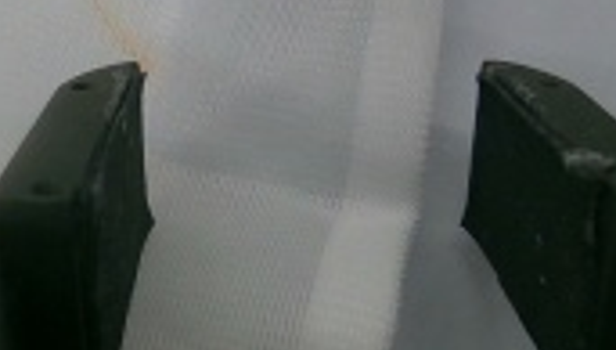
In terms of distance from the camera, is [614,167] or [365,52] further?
[365,52]

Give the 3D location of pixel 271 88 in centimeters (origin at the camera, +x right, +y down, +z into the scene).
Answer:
(-0.6, -1.4, 12.3)

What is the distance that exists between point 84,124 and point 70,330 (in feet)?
0.071

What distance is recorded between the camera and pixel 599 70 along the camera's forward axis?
12.8 cm

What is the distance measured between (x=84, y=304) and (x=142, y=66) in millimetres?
60

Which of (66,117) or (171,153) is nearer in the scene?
(66,117)

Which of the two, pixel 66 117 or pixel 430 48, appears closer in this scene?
pixel 66 117

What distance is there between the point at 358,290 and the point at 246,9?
48 millimetres

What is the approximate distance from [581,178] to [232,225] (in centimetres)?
5.7

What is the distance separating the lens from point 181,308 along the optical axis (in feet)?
0.377

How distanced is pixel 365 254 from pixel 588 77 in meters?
0.047

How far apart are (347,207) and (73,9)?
0.056 meters

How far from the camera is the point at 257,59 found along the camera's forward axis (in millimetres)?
123

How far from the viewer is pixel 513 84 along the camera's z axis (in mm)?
92

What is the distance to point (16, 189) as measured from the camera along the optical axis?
0.071 m

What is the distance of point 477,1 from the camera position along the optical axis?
13.0 centimetres

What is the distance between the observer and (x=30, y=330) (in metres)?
0.073

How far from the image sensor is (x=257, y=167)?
0.400 feet

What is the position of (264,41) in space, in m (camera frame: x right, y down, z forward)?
(-0.007, -0.021, 0.124)

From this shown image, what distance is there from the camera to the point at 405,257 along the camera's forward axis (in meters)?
0.119

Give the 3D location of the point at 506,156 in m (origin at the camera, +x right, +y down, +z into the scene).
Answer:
(0.023, -0.002, 0.092)
